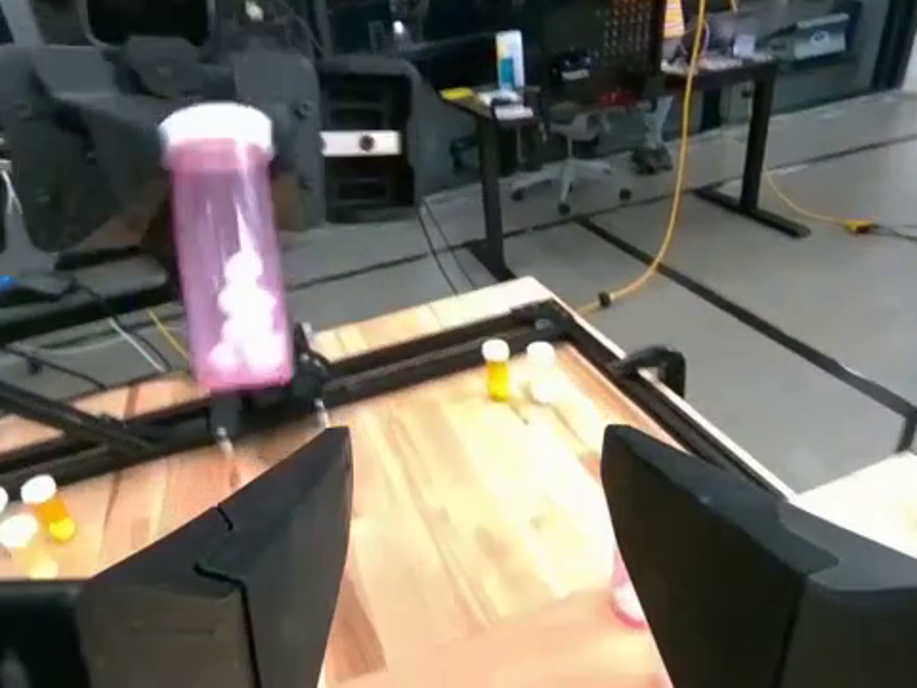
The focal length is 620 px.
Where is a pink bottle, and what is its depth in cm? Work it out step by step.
Pixel: (218, 132)
Edge pixels: (213, 104), (246, 387)
Size in the image = sqrt((246 - 213)^2 + (387 - 104)^2) = 285 px
True size ≈ 6.9 cm
Depth = focal length * true size / size in the image = 620 * 6.9 / 285 = 15.0 cm
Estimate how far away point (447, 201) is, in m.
3.815
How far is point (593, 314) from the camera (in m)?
2.519
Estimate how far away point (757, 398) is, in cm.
195.5
